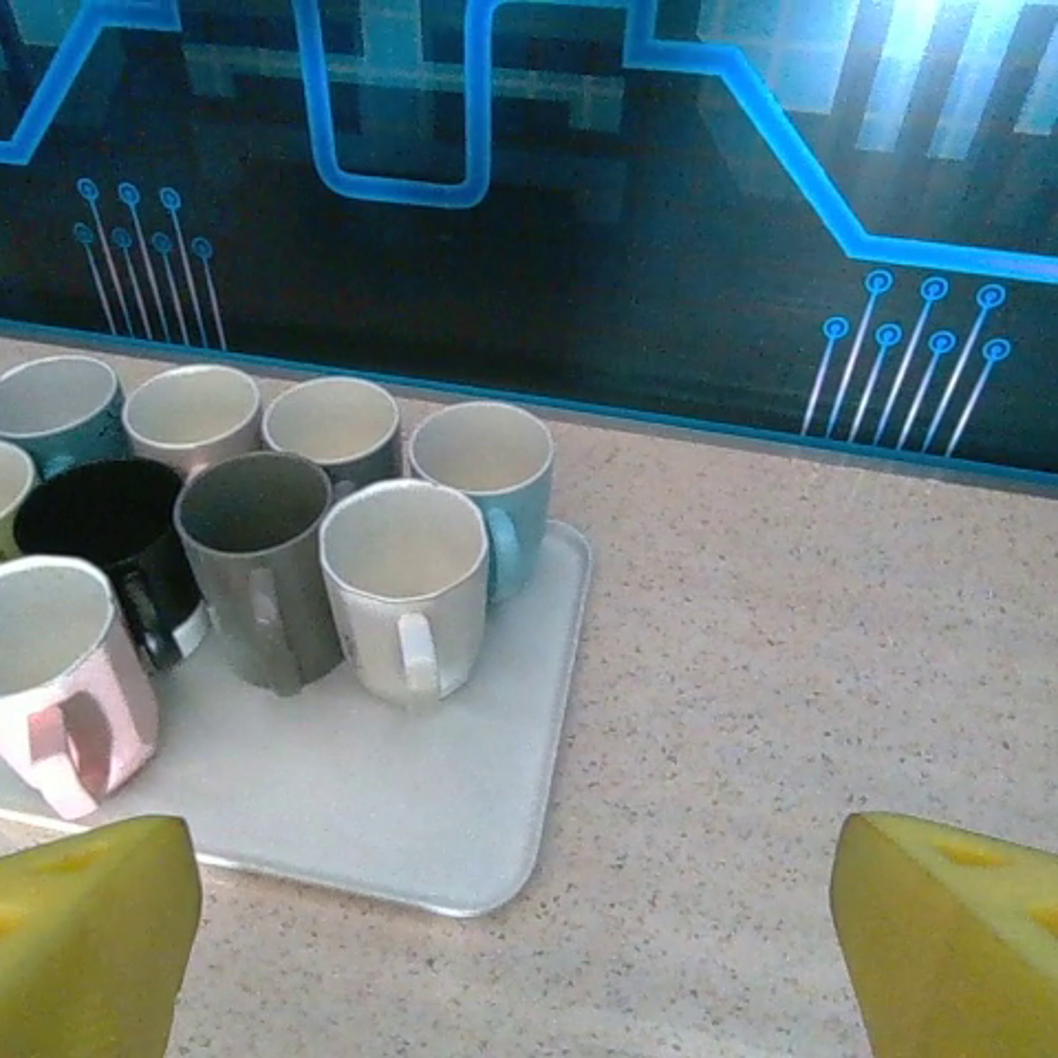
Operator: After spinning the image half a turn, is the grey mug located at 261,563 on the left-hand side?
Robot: no
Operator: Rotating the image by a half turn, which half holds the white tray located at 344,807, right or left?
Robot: right
